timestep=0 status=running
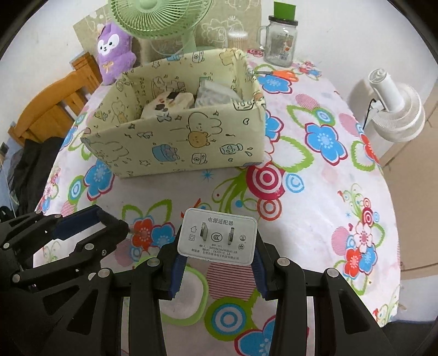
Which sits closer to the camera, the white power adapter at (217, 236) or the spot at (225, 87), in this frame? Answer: the white power adapter at (217, 236)
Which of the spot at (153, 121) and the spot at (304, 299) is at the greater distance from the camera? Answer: the spot at (153, 121)
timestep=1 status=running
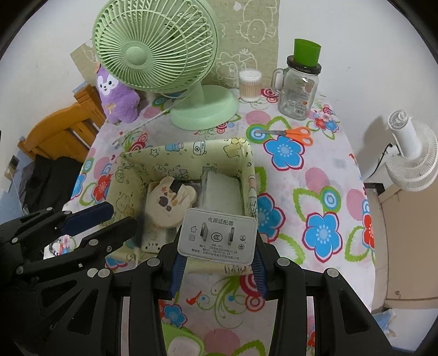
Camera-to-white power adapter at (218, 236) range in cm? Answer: 8.4 cm
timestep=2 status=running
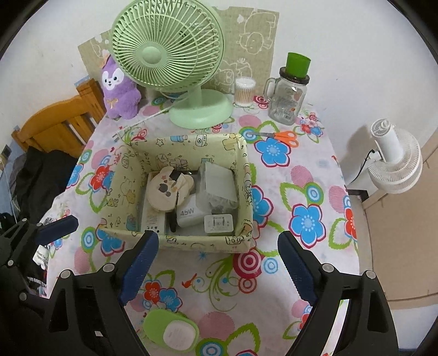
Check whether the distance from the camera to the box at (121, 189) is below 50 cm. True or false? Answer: true
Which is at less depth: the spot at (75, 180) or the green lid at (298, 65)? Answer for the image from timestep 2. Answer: the green lid at (298, 65)
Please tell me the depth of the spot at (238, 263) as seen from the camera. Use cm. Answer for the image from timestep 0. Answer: 7.8 cm
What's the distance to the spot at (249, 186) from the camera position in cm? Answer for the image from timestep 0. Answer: 20.8 cm
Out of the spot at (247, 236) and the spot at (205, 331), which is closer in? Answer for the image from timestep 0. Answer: the spot at (247, 236)
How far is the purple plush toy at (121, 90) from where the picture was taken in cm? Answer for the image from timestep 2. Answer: 36.2 cm
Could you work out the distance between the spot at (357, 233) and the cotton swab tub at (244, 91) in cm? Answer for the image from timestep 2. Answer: 130.7 cm
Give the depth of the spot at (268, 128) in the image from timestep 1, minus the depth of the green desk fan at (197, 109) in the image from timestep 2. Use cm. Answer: -5.7 cm
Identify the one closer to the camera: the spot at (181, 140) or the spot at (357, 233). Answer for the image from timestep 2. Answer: the spot at (181, 140)
